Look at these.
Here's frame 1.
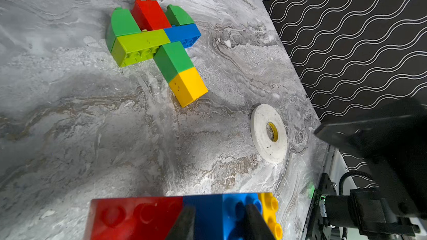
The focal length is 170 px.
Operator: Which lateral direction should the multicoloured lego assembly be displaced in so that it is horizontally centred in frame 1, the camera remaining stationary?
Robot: Right.
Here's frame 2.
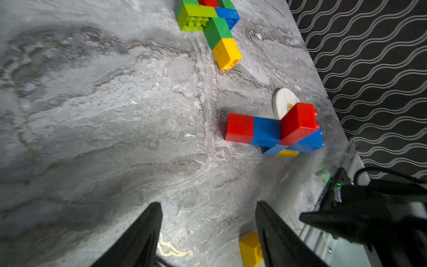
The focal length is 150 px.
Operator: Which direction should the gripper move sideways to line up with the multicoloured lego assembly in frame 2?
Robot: Right.
